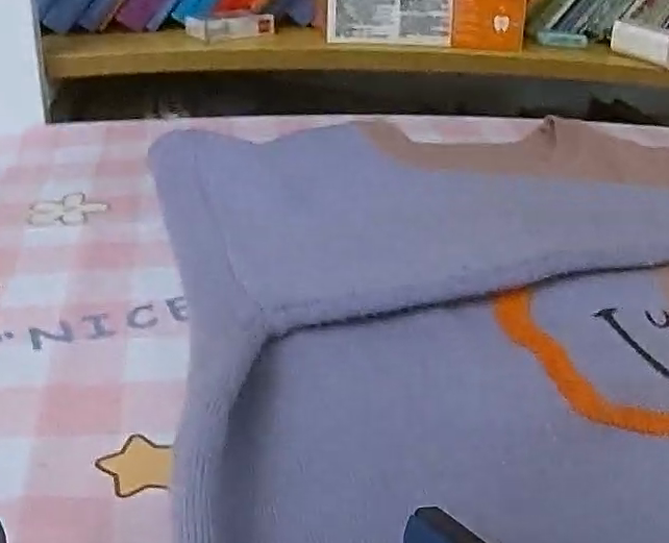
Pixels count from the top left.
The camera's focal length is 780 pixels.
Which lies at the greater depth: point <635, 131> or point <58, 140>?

point <635, 131>

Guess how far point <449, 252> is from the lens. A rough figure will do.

304 millimeters

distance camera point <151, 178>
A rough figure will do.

394 millimeters

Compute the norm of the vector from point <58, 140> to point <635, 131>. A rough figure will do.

392 millimeters

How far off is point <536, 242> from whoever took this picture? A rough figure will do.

312 millimeters

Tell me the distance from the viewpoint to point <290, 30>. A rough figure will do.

538 millimeters

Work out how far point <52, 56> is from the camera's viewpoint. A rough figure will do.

476 millimeters

